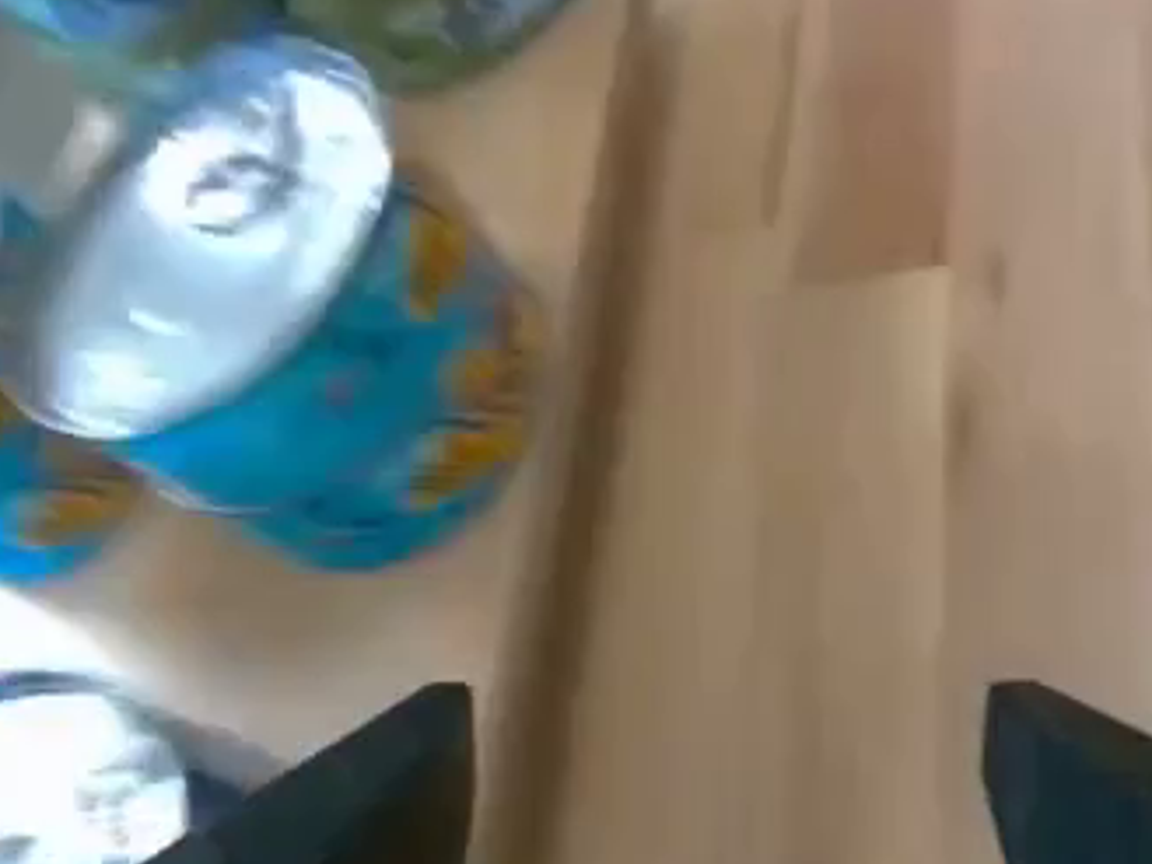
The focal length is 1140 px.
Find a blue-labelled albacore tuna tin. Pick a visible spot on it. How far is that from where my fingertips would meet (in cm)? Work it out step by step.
Where the fingertips would meet: at (746, 740), depth ≈ 11.0 cm
Blue-labelled albacore tuna tin: at (278, 327), depth ≈ 18.4 cm
Forward = object depth - fingertip depth = 18.4 - 11.0 = 7.4 cm
Right of the fingertips ≈ -6.9 cm
Down from the fingertips ≈ -5.4 cm
Straight-line distance = sqrt(forward^2 + right^2 + down^2) = sqrt(7.4^2 + (-6.9)^2 + (-5.4)^2) = 11.5 cm
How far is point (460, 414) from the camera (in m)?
0.213
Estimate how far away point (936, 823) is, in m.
0.214
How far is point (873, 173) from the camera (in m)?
0.286
